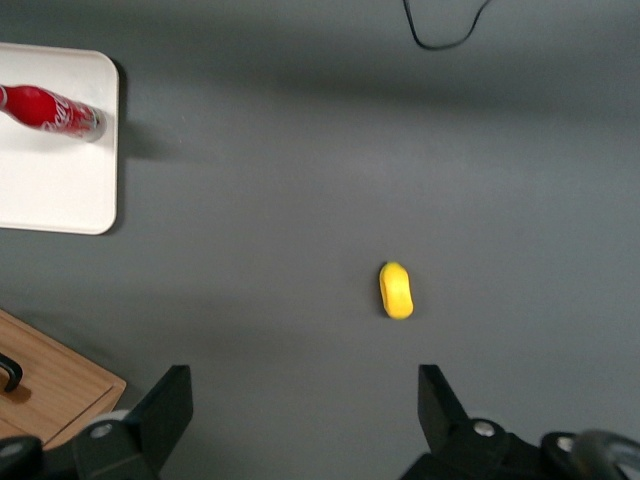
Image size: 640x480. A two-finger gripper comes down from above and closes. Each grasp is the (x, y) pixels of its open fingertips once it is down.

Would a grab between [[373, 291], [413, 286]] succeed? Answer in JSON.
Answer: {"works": true}

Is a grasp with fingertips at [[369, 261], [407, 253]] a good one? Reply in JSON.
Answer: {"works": false, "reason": "slips"}

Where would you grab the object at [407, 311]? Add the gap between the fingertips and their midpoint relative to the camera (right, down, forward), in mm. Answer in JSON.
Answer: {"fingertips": [[373, 290], [412, 284]], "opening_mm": 61, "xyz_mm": [106, 74, 602]}

